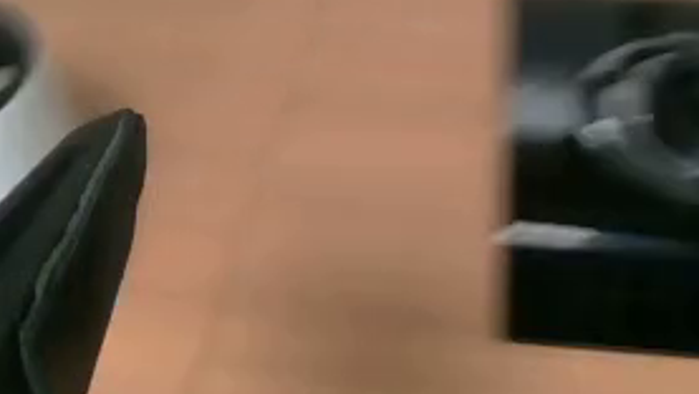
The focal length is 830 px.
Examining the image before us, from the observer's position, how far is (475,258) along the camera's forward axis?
0.64m

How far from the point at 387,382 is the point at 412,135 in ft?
0.81

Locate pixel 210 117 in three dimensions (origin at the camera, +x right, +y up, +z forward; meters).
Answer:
(-0.126, 0.073, 0.758)

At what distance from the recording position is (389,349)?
0.58m

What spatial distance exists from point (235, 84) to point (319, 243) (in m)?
0.22

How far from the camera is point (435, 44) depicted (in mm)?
833

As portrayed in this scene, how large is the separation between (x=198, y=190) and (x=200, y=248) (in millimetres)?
63

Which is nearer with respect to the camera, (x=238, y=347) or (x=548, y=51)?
(x=238, y=347)

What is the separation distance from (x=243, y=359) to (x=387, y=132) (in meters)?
0.25

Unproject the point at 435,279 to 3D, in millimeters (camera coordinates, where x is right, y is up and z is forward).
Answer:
(66, -61, 625)

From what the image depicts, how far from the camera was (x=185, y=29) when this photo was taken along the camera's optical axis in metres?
0.86

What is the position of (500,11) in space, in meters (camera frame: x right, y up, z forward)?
(0.162, 0.198, 0.860)

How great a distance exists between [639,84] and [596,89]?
40mm

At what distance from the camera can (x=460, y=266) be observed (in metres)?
0.63

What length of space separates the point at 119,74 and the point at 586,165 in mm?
448

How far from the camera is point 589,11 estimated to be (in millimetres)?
854

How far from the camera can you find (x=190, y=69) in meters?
0.81

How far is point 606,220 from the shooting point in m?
0.66

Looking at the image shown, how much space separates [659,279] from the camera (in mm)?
617
